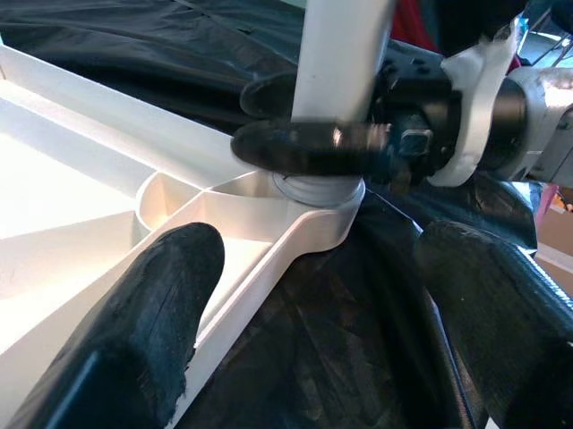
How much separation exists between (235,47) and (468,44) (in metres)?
0.290

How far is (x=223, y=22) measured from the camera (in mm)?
440

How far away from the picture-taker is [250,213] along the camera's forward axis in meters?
0.181

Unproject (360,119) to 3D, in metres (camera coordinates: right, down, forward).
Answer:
(0.034, -0.048, 0.178)

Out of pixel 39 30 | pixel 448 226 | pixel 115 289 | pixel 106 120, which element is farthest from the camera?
pixel 39 30

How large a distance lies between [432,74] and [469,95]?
1.9cm

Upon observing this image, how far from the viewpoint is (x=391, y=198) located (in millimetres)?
233

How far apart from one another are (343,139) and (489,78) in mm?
65

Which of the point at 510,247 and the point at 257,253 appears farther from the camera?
the point at 257,253

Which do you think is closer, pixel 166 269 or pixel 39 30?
pixel 166 269

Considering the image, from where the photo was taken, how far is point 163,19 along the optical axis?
438mm

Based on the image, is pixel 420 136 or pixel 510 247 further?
pixel 420 136

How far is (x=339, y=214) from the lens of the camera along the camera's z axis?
0.191m

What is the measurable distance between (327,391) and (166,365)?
10.0 cm

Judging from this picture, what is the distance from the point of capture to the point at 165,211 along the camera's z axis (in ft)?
0.596

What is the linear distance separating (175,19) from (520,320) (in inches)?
19.42

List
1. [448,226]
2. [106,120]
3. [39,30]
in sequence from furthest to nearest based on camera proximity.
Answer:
[39,30] > [106,120] > [448,226]

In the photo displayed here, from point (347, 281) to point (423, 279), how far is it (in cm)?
9.0

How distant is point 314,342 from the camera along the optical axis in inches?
6.35

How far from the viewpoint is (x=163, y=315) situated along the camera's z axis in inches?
2.57

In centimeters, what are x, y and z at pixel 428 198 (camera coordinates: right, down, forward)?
(8.9, -1.2, 23.7)

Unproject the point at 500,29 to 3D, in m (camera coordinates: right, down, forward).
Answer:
(0.082, -0.074, 0.141)

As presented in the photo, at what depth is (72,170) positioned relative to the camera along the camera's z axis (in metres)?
0.212
